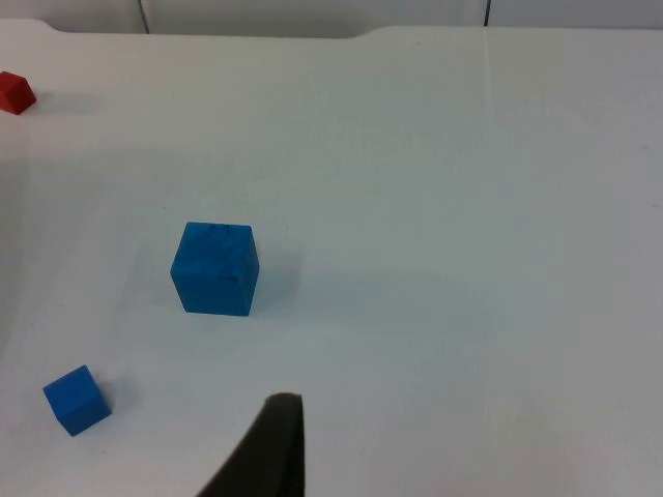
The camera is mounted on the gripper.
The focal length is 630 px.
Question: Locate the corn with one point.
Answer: I'd need a view that shows the corn, and this one doesn't.

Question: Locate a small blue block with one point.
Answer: (76, 400)

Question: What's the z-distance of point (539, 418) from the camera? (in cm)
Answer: Around 41.0 centimetres.

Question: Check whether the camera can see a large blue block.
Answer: yes

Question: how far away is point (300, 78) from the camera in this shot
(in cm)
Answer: The depth is 66.7 centimetres.

